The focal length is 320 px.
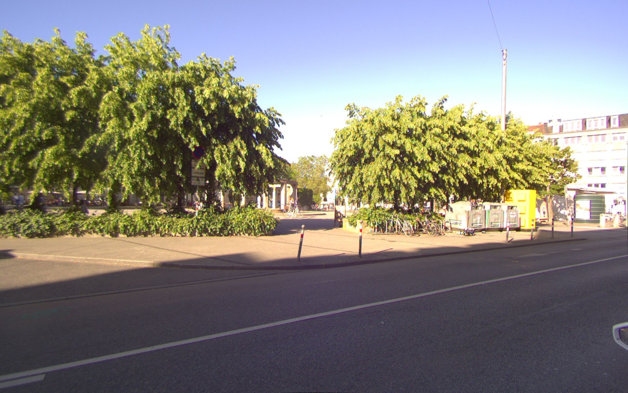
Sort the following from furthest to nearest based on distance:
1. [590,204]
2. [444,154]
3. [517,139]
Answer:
[590,204] > [517,139] > [444,154]

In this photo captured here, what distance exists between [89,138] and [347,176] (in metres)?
11.8

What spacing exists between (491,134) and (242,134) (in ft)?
48.5

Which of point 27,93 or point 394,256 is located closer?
point 394,256

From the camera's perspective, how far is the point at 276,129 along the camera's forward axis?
48.8 ft

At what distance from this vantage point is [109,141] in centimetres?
1220

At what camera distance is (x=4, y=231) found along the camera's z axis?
11851 millimetres

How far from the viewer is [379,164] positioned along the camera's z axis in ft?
49.8

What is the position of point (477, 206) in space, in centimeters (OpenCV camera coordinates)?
(862, 41, 1723)

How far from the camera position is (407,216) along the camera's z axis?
1678 cm

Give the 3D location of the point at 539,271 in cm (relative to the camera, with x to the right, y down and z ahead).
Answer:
(500, 157, 720)

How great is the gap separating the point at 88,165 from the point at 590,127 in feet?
278

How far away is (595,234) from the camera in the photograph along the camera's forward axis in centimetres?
1794

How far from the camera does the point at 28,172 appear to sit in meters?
11.7

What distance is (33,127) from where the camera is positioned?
11.1m

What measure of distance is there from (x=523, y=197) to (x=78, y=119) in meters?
23.7

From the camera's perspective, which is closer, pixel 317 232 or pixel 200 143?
pixel 200 143

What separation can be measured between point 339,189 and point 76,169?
11.5 metres

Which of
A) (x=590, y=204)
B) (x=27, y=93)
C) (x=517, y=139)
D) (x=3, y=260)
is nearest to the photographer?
(x=3, y=260)

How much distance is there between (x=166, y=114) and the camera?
11873 mm

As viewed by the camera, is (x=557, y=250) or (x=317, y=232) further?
(x=317, y=232)

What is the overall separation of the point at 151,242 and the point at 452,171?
14990 mm

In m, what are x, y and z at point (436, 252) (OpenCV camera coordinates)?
(4.02, 1.73, 10.79)
